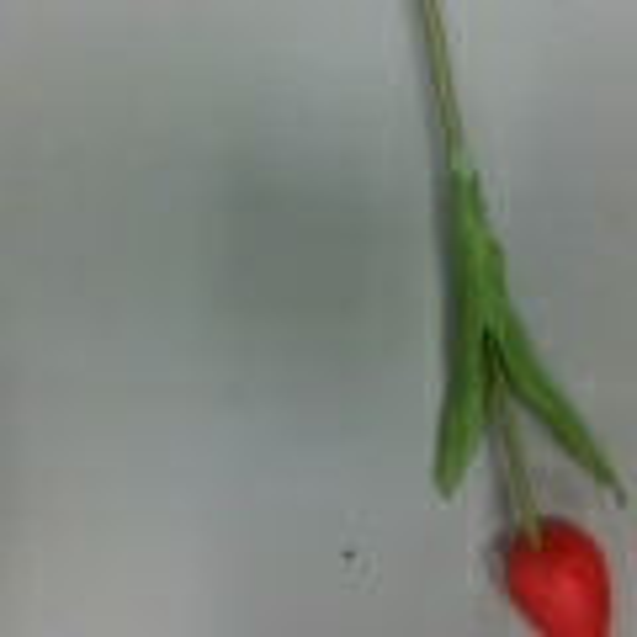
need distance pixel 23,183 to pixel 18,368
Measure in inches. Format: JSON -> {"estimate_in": 2.4}
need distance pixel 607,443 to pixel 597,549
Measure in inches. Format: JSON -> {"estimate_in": 1.4}
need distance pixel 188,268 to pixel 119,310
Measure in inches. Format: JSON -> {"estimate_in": 1.1}
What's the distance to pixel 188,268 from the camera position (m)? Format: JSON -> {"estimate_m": 0.261}
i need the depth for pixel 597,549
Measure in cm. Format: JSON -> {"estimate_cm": 27.5}
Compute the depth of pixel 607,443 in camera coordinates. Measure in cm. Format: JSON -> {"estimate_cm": 27.7}
